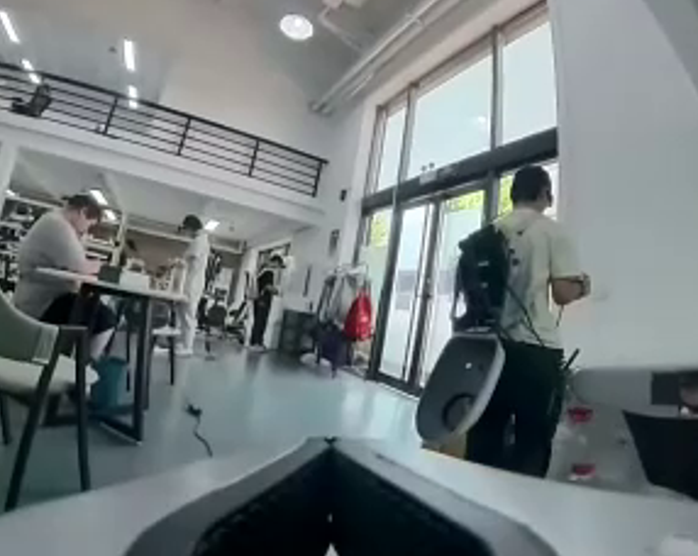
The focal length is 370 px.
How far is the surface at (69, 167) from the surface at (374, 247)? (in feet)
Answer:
15.6
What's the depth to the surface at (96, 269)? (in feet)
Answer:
5.7
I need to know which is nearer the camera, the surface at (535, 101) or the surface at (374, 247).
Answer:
surface at (535, 101)
